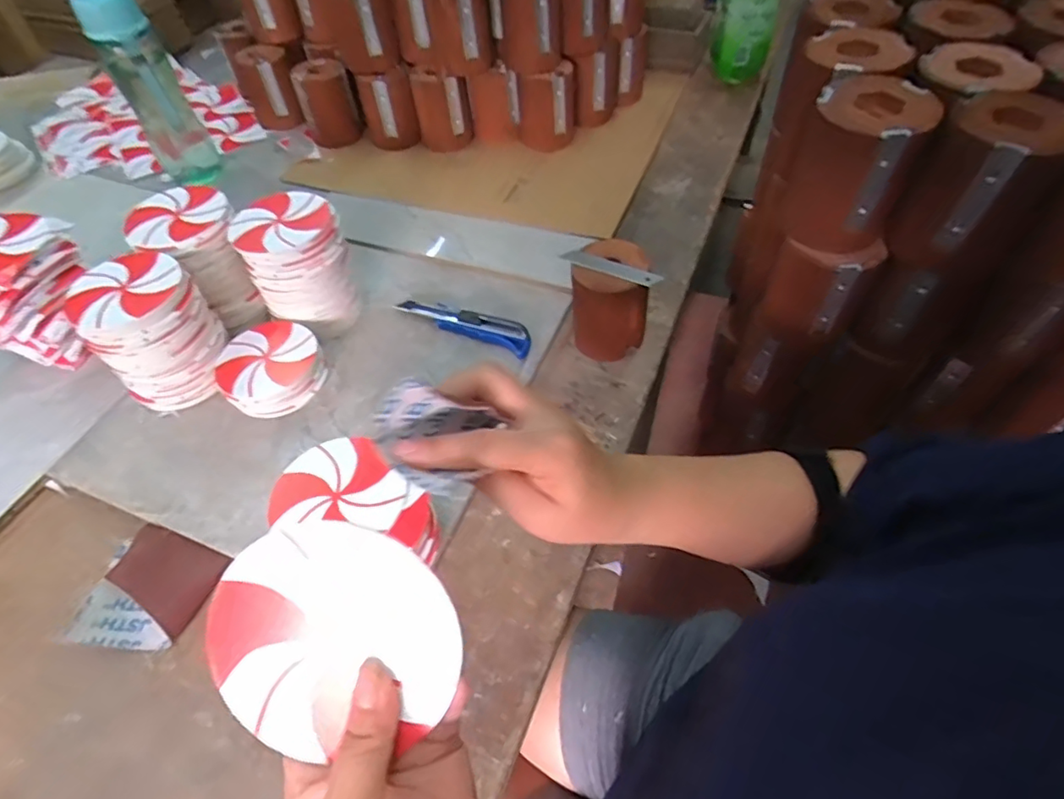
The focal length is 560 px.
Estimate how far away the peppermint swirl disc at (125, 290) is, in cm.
51.8
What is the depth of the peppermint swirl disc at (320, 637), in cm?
22.6
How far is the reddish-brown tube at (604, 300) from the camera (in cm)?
58.0
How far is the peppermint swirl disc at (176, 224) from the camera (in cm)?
58.3
